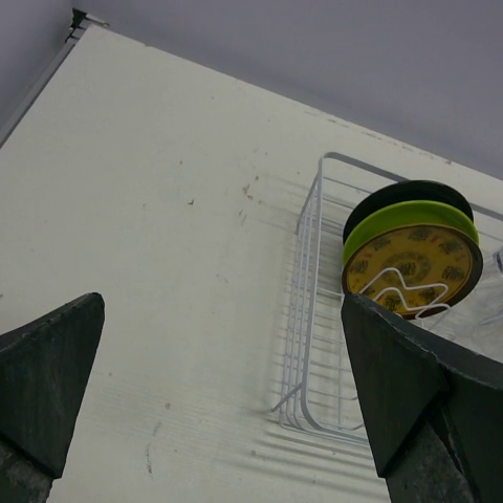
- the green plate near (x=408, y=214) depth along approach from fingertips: 236 mm
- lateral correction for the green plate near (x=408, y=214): right
